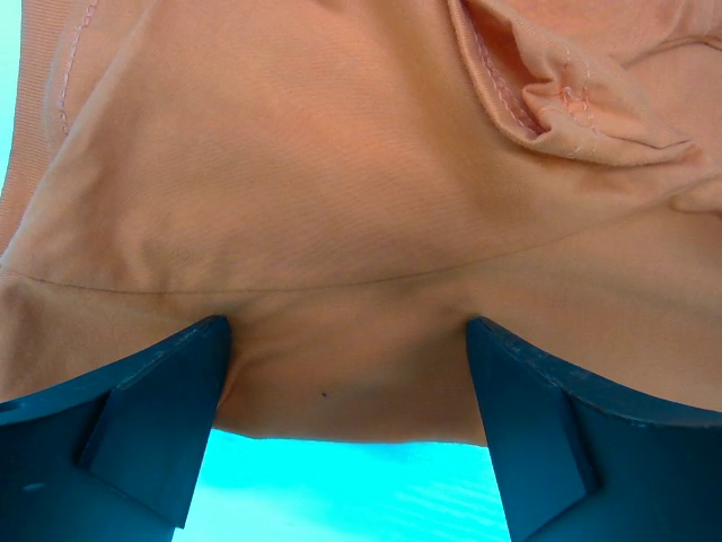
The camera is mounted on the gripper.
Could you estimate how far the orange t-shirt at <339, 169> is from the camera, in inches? about 5.4 in
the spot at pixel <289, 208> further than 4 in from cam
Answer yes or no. yes
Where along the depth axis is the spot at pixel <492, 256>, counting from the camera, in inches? about 5.4 in
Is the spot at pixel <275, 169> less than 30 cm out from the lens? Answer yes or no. yes
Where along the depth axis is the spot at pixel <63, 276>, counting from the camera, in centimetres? about 12.8 cm
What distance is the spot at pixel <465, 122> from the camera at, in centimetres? about 12.5 cm
